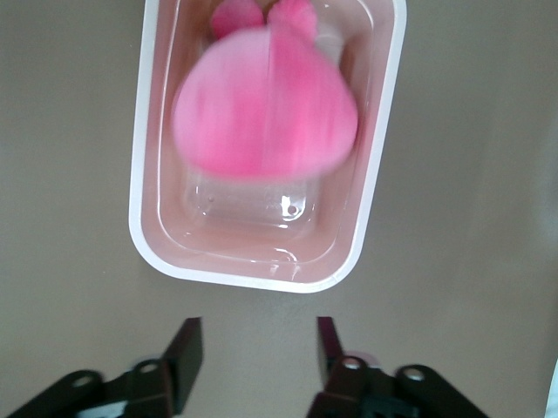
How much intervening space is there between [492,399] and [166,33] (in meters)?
0.705

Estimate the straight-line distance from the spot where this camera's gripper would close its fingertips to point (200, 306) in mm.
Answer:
358

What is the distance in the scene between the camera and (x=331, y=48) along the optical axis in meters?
0.428

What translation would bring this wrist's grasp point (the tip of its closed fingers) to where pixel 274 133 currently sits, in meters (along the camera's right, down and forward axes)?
(0.004, -0.130, 0.145)

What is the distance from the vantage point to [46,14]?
41.0 centimetres

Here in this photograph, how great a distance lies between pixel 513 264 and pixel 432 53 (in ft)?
1.101

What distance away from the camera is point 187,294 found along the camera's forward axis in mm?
490

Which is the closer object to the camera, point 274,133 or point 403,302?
point 274,133

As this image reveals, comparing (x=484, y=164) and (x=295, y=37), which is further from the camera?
(x=484, y=164)

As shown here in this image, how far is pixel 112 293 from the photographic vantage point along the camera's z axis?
1.587 feet

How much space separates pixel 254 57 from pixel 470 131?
1.101 feet

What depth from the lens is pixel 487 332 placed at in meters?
0.531

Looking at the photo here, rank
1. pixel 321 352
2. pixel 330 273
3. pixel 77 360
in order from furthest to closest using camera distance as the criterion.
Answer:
pixel 77 360 > pixel 330 273 > pixel 321 352

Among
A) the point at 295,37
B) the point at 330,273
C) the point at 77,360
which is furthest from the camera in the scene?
the point at 77,360

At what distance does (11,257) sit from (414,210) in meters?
0.571

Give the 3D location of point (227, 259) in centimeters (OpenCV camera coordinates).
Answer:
(-5.8, 5.3, 36.7)

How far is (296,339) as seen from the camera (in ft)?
1.689

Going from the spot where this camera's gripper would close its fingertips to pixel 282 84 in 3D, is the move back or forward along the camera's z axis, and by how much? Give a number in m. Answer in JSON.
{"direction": "forward", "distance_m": 0.135}

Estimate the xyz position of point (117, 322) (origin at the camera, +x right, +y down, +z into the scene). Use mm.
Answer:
(-241, 165, 493)

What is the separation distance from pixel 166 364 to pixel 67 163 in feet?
1.394

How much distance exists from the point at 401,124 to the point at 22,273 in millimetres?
568

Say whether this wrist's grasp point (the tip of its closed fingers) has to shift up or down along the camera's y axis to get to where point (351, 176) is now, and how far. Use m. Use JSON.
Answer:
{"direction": "up", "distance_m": 0.096}

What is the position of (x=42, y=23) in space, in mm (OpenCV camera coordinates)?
(-294, -231, 412)

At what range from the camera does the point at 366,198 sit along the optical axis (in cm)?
33.2

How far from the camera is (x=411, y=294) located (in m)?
0.511

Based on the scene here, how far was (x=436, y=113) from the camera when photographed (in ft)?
1.505

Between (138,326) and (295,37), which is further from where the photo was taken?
(138,326)
